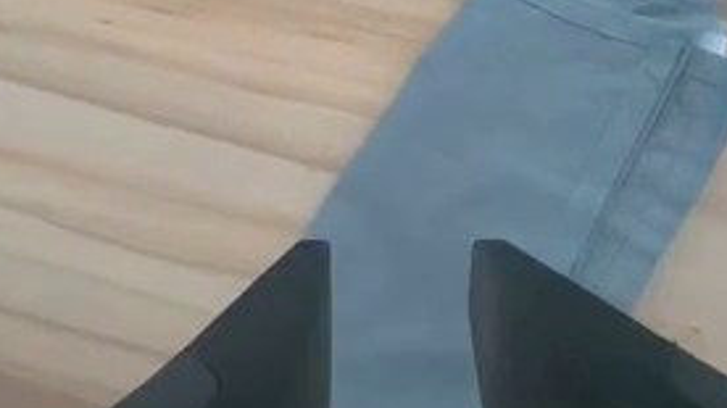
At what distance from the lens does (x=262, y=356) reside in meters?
0.07

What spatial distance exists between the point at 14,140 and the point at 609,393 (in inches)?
13.73

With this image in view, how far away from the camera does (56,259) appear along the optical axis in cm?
35.2

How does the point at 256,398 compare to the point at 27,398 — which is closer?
the point at 256,398

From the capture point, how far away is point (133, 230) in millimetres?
356

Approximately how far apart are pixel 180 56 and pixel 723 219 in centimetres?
24.3

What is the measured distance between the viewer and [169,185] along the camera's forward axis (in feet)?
1.19

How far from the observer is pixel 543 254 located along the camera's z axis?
1.131 feet

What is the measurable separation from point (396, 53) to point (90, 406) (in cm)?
19.6

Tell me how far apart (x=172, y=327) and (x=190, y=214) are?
47 millimetres

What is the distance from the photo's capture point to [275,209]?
36.0 centimetres

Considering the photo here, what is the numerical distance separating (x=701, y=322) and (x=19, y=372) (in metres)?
0.27

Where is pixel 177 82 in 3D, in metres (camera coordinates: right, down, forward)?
(-0.084, -0.055, 0.379)

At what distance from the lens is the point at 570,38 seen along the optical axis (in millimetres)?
373

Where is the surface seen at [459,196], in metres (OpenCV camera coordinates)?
(0.039, -0.004, 0.355)

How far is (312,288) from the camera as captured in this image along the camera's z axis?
0.296 ft

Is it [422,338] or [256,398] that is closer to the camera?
[256,398]

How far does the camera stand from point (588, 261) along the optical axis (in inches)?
13.52

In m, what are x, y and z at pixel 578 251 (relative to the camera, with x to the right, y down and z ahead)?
(0.084, 0.018, 0.345)

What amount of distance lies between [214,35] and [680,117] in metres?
0.21
